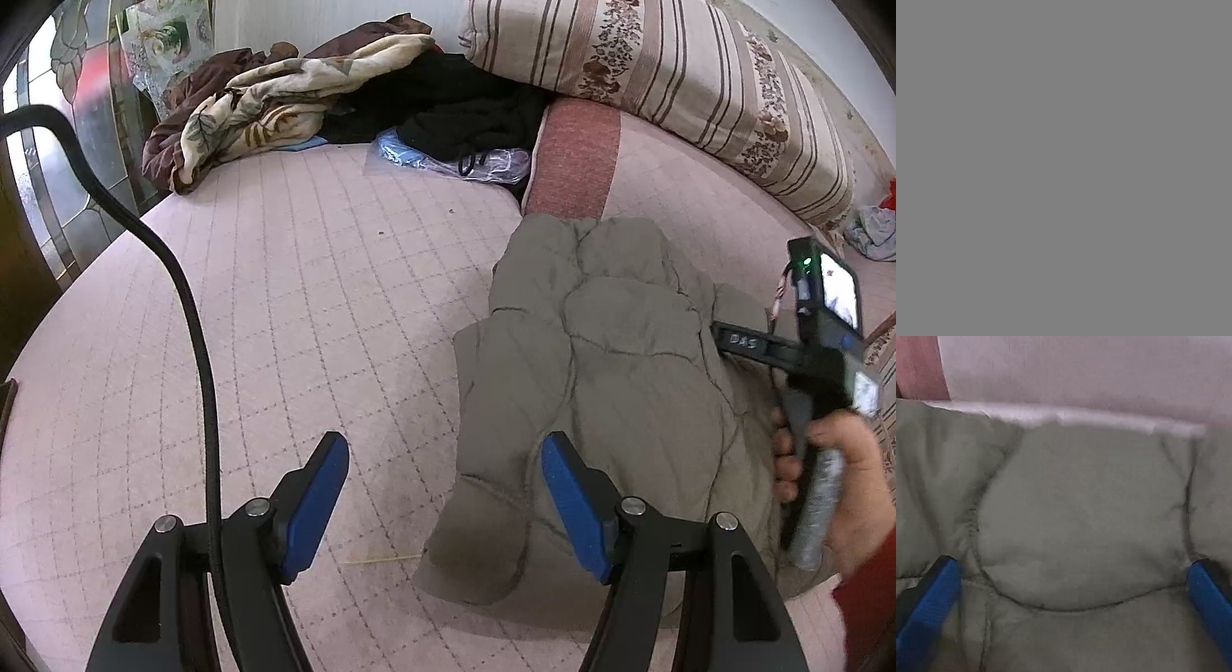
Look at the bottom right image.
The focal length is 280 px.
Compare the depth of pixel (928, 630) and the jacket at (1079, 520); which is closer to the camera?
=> Pixel (928, 630)
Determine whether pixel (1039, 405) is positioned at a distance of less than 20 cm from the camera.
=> No
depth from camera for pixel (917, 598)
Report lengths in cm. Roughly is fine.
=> 8 cm
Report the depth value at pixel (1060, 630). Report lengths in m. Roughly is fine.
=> 0.11 m
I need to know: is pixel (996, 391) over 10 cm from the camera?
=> Yes
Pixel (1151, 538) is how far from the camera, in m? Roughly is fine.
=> 0.12 m
